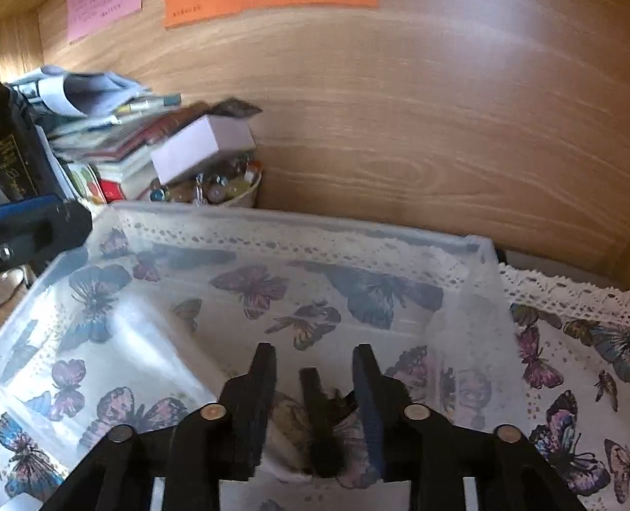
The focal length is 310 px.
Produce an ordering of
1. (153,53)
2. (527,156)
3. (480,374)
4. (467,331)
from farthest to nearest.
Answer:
1. (153,53)
2. (527,156)
3. (467,331)
4. (480,374)

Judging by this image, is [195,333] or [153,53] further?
[153,53]

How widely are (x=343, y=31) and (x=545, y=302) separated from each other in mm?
278

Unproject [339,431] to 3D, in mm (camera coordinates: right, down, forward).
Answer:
(13, 92, 144)

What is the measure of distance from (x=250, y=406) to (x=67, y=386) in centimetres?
18.3

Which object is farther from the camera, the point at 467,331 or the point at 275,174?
the point at 275,174

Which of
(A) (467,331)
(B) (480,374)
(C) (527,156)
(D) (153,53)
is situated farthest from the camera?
(D) (153,53)

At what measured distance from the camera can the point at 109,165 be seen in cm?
22.1

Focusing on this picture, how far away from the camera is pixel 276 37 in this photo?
0.221 m

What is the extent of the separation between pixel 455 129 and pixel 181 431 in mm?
275

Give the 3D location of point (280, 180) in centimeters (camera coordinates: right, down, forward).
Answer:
(-3.6, -7.8, 31.4)

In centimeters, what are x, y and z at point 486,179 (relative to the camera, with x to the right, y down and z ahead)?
(15.7, -7.3, 24.9)

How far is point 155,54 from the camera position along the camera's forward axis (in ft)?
0.812

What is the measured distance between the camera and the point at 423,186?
0.276 metres

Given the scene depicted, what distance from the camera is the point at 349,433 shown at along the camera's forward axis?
0.471 ft

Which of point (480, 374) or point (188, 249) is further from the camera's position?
point (188, 249)

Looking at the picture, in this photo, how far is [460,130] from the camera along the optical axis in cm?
23.0

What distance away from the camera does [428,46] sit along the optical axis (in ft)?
0.636

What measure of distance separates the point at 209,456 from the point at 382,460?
42 mm

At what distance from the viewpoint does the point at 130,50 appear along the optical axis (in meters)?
0.246

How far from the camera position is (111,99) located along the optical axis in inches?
9.40

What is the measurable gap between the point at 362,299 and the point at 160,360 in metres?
0.145

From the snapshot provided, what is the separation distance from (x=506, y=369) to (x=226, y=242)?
224mm
